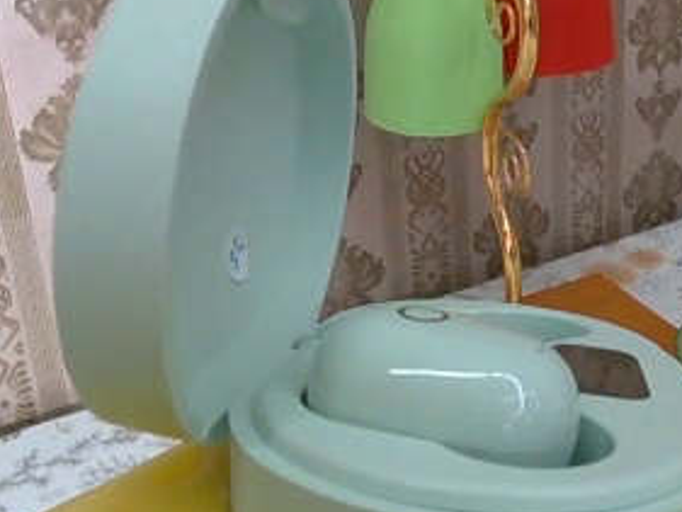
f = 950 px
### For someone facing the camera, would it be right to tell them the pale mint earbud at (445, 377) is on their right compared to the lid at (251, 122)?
No

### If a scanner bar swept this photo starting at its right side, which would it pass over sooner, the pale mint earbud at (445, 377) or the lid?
The pale mint earbud

